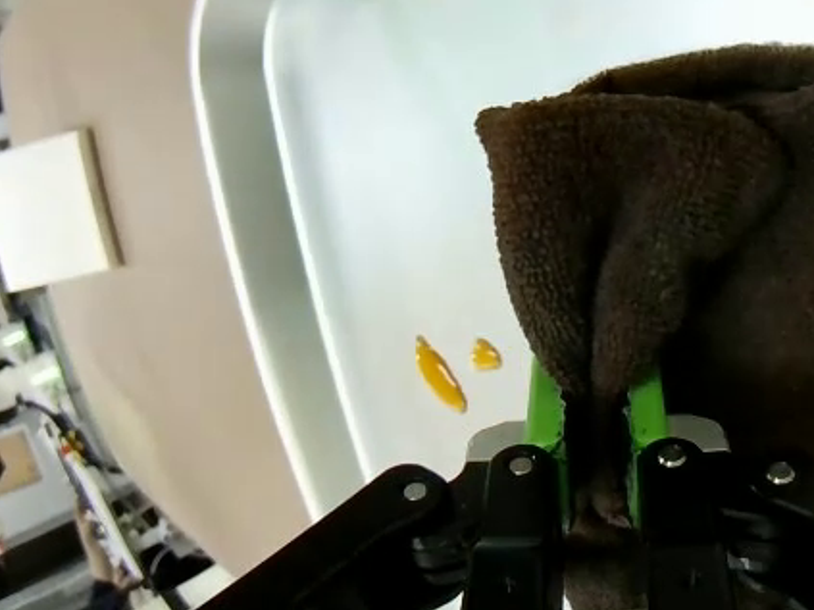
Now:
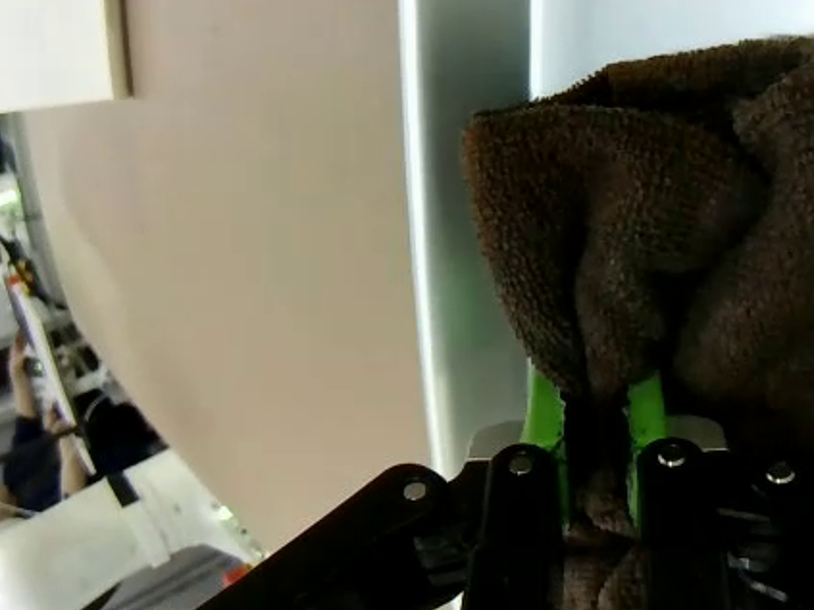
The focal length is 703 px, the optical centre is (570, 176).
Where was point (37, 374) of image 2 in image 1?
[101, 536]
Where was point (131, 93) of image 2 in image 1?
[122, 263]
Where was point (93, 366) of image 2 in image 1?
[153, 522]
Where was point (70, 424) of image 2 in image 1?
[137, 578]
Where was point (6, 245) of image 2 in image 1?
[54, 418]
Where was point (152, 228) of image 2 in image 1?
[155, 364]
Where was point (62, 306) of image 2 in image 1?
[115, 469]
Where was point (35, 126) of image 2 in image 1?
[60, 302]
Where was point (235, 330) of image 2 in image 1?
[218, 429]
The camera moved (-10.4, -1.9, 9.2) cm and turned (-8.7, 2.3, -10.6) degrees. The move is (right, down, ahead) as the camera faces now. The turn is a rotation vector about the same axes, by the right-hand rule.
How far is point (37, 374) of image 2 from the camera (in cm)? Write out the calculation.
Same point in image 1: (101, 536)
Lens distortion: too large to triangulate
Estimated depth ≈ 191.1 cm
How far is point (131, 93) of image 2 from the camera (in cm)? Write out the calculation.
Same point in image 1: (122, 263)
Lens distortion: too large to triangulate
Estimated depth ≈ 34.7 cm
